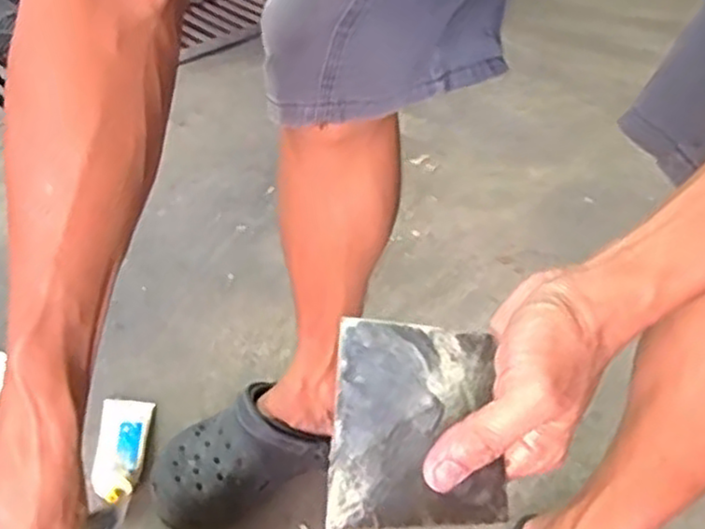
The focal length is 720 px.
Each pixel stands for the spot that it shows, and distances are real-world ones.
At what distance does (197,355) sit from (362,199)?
1.257ft

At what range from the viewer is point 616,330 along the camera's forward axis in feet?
1.27

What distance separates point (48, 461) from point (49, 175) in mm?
139

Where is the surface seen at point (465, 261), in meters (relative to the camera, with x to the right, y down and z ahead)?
(0.153, -0.007, 1.119)

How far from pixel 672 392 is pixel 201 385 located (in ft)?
1.62

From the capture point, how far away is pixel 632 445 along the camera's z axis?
0.60 meters

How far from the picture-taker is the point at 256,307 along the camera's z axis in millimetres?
969

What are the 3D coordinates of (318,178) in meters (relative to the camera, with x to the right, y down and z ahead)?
(-0.032, -0.071, 0.591)

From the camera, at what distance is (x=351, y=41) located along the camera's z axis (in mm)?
514

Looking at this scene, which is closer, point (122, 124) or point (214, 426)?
point (122, 124)

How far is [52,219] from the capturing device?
325mm

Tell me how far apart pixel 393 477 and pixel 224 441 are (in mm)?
388

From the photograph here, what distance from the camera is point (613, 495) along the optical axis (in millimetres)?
629

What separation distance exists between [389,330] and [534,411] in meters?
0.10

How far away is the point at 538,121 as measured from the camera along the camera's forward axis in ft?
4.74

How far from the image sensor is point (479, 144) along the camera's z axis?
1356 millimetres

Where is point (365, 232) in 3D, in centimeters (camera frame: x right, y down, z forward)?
(0.6, -2.9, 63.4)

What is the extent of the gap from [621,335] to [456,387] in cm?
8.3

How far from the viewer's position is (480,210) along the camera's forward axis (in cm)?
122.4
